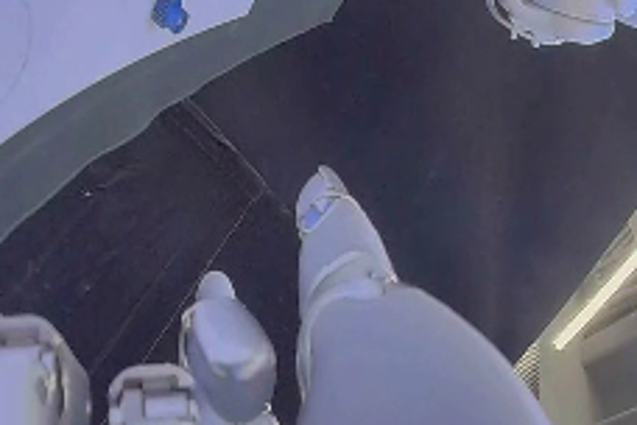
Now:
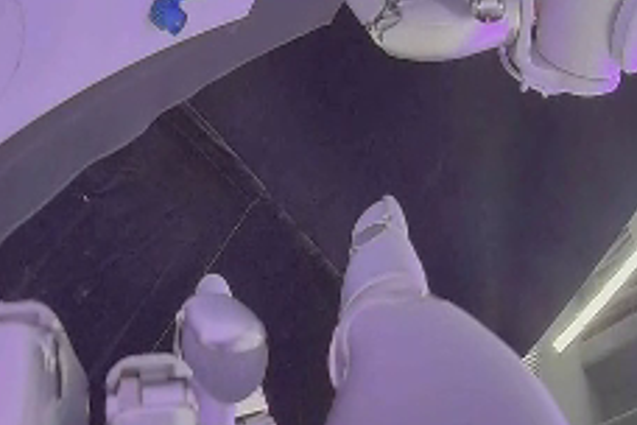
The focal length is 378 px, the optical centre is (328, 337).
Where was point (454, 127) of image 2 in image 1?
[454, 124]
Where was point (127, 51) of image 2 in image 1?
[130, 49]
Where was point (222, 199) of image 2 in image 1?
[223, 195]
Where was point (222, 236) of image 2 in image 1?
[224, 231]
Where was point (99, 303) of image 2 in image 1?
[101, 297]
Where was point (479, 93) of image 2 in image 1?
[476, 92]
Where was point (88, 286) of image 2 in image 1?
[90, 281]
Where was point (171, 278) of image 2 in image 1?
[174, 271]
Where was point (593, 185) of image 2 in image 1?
[593, 183]
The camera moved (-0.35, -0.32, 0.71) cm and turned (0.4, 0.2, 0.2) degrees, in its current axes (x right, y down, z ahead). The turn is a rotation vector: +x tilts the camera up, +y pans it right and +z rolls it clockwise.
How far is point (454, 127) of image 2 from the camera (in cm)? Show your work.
Match in image 1: (454, 124)
Lens distortion: too large to triangulate
Depth ~ 99.3 cm
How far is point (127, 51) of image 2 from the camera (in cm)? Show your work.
Match in image 1: (130, 49)
Lens distortion: too large to triangulate
Depth ~ 21.7 cm
